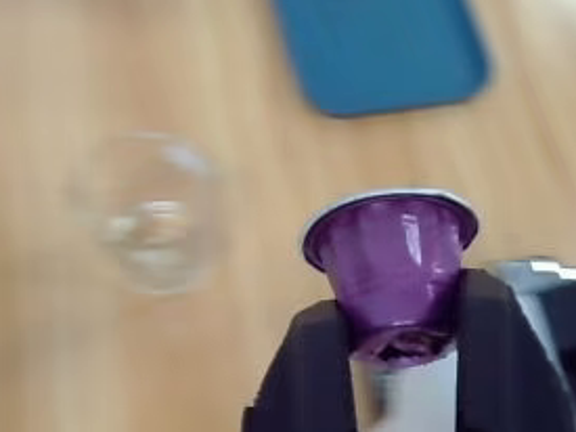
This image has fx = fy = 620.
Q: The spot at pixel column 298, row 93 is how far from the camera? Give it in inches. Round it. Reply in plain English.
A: 20 inches or so.
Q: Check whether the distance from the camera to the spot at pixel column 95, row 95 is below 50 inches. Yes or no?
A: yes
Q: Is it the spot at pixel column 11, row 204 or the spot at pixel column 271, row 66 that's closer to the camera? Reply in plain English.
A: Looks like the spot at pixel column 11, row 204.
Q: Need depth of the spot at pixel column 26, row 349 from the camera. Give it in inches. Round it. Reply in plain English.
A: Around 16 inches.
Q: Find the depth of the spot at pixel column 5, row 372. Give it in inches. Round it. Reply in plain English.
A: Roughly 16 inches.
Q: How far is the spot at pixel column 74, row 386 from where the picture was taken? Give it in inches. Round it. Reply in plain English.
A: Estimated at 16 inches.
